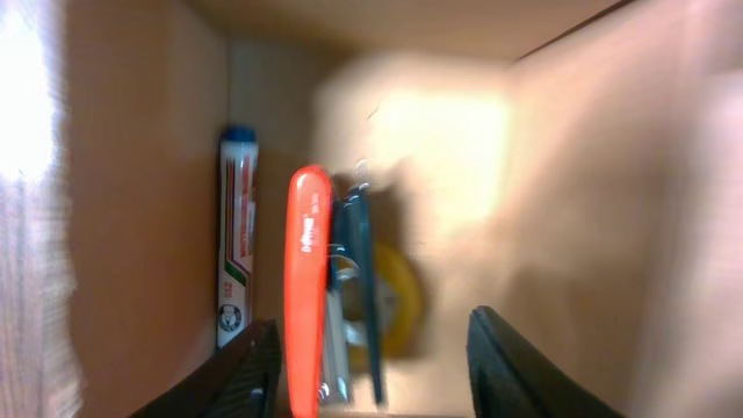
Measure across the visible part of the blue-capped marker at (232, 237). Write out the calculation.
Real size: about 1.5 cm
Edge pixels: (219, 237), (254, 238)
Apparent size = sqrt((254 - 219)^2 + (238 - 237)^2) = 35 px
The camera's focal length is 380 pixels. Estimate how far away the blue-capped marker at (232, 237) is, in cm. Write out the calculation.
Distance = focal length * real size / apparent size = 380 * 1.5 / 35 = 16.3 cm
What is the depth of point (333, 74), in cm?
17.3
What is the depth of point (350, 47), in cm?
16.7
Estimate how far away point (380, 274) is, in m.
0.181
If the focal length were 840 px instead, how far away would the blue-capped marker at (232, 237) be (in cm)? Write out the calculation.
Distance = focal length * real size / apparent size = 840 * 1.5 / 35 = 36.0 cm
